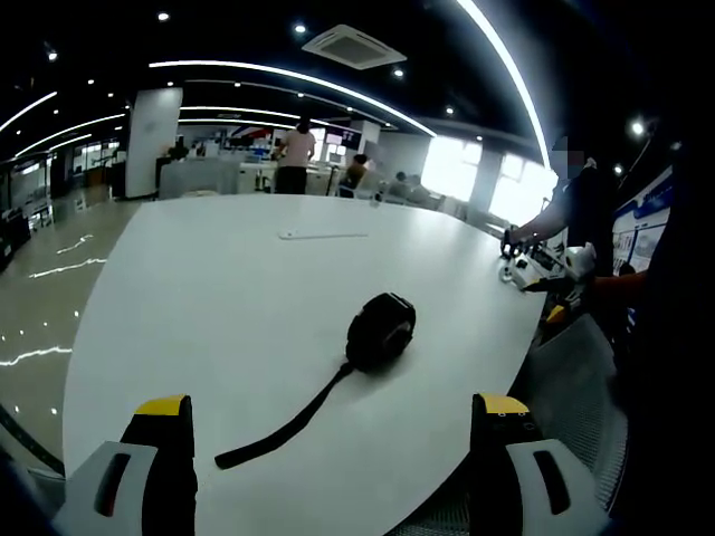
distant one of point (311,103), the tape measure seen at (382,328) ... Point (311,103)
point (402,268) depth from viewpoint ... 0.59 m
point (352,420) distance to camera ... 0.21 m
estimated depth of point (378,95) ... 4.05 m
